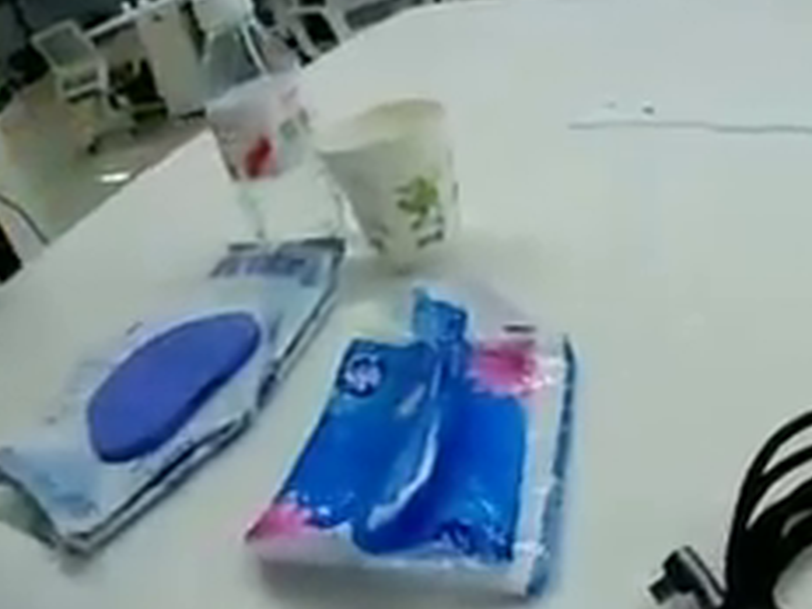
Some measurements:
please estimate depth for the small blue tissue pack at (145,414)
34.6cm

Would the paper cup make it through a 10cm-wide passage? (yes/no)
Yes

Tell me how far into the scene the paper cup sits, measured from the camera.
35.4cm

